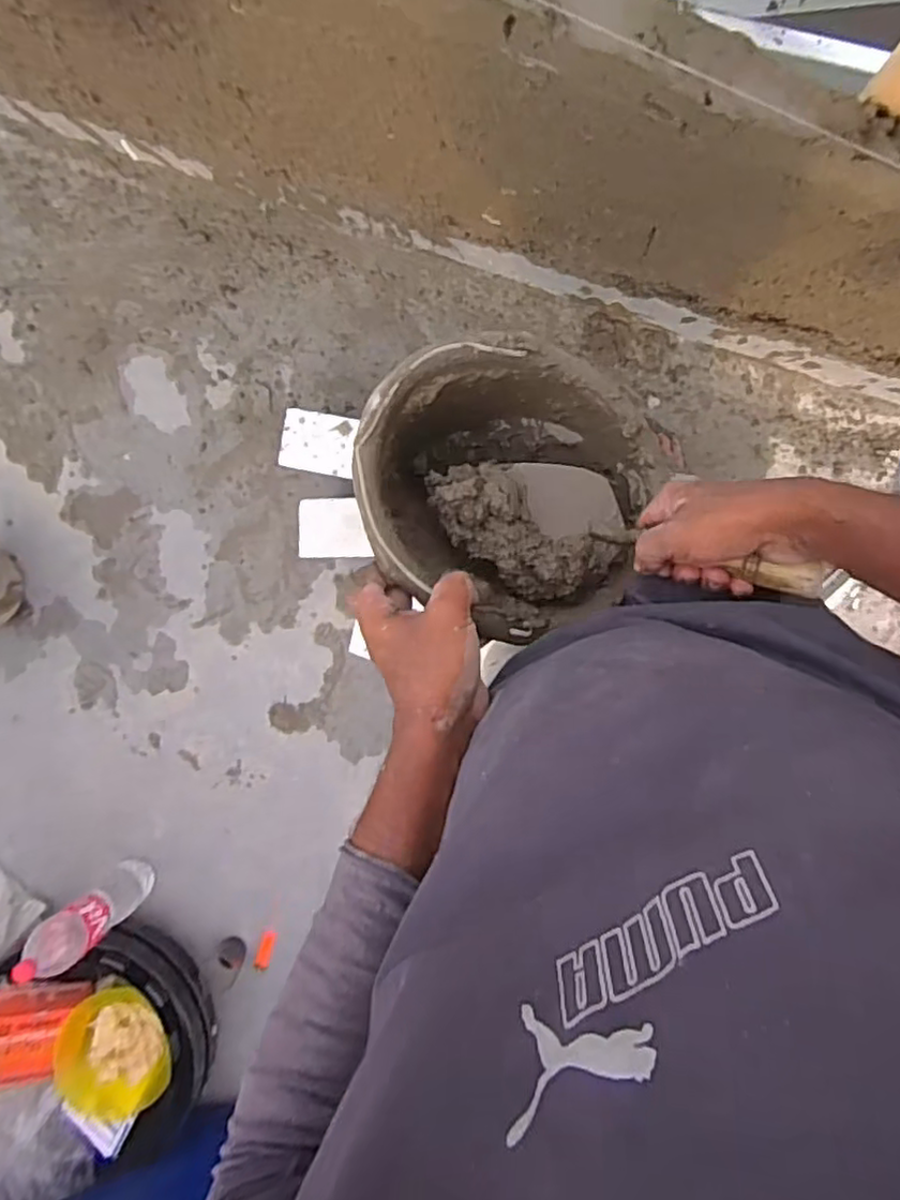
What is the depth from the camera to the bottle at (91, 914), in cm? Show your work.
Edges: (10, 977), (155, 873)
Actual size across the view ≈ 31.4 cm
Size in pixels = √((155 − 10)² + (977 − 873)²) = 178 px
Focal length ≈ 710 px
Distance from the camera = focal length × actual size / size in pixels = 710 × 31.4 / 178 = 125.2 cm
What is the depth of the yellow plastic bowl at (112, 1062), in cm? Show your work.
Edges: (114, 984), (114, 1123)
Actual size across the view ≈ 26.1 cm
Size in pixels = 1123 − 984 = 139 px
Distance from the camera = focal length × actual size / size in pixels = 710 × 26.1 / 139 = 133.3 cm
